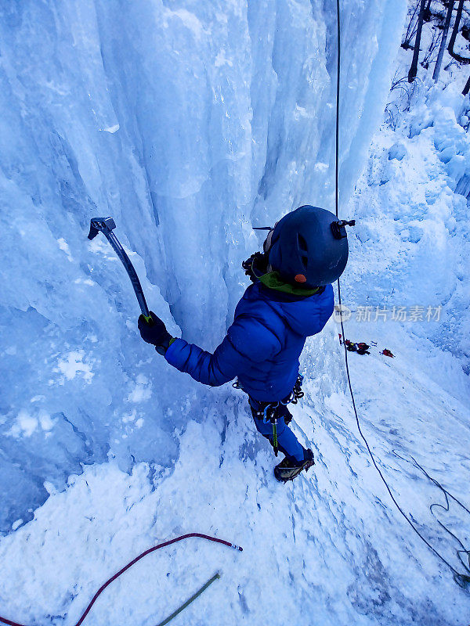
Let me know the depth of the blue glove.
a: 2.3 m b: 1.1 m c: 3.4 m d: 1.6 m
d: 1.6 m
From where the camera stands, is the ice climber or the climbing harness at (273, 408) closer?
a: the climbing harness b: the ice climber
b: the ice climber
How far is the climbing boot at (293, 466) from the dark blue helmet at (309, 247)?
a: 0.5 m b: 0.8 m c: 1.2 m d: 1.9 m
c: 1.2 m
Can you see whether the point at (221, 496) or the dark blue helmet is farther from the camera?
a: the dark blue helmet b: the point at (221, 496)
b: the point at (221, 496)
How far into the scene is the climbing boot, counting from the camera?
a: 2.1 m b: 17.4 m c: 8.6 m d: 4.3 m
a: 2.1 m
Distance, the climbing harness at (273, 408) to the ice climber at (270, 327)?
a: 0.3 m b: 0.6 m
b: 0.6 m
Work out how far the point at (79, 408) is from the camera's viewpoint.
a: 7.5 m b: 15.6 m c: 3.6 m d: 1.7 m
d: 1.7 m
